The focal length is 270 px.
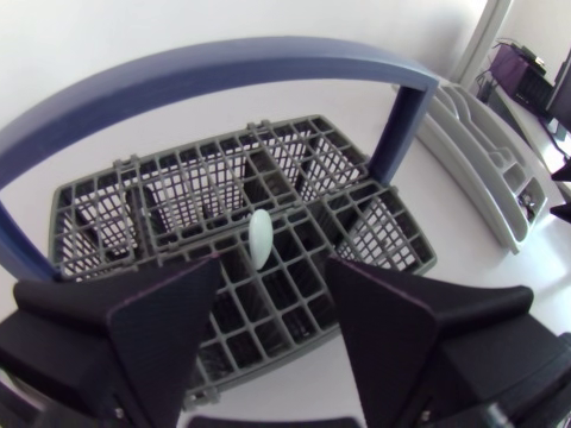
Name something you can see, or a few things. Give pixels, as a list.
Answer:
- grey mesh basket [386,233]

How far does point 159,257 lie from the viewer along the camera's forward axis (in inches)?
4.87

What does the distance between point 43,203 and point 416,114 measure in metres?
0.397

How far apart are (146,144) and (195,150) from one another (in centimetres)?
20.1

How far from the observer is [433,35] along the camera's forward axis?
0.752 meters

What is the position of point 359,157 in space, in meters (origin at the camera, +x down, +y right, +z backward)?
(-0.040, 0.054, -0.187)

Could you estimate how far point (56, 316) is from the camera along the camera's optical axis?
0.036 meters

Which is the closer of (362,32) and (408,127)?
(408,127)

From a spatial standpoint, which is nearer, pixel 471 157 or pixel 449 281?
pixel 449 281

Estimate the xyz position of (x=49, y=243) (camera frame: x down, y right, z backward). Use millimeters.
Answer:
(21, -138, -113)

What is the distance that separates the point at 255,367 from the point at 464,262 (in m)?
0.317

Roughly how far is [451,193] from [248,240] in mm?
363

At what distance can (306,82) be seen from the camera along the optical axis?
46.2 cm

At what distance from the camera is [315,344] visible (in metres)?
0.121

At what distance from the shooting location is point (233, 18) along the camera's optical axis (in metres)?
0.425

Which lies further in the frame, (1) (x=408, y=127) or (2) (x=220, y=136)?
(2) (x=220, y=136)

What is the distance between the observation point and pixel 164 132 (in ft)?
1.100

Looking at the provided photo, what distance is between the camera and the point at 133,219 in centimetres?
14.2
